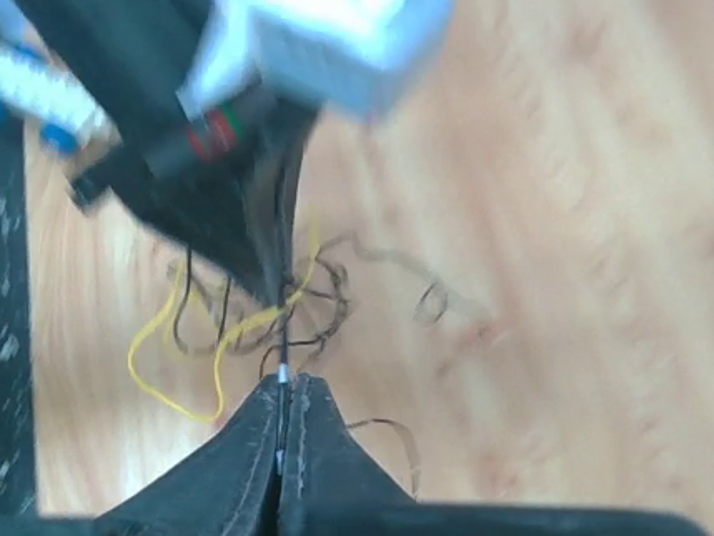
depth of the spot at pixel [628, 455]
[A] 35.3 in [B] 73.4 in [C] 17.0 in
C
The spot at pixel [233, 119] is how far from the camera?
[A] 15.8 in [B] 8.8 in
B
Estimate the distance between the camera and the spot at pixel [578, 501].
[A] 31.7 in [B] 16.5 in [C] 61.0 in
B
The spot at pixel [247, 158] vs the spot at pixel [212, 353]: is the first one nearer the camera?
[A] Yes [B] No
A
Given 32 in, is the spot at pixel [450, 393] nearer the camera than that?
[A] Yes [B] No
A
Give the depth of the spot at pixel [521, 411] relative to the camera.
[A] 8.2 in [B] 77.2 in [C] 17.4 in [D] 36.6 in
C
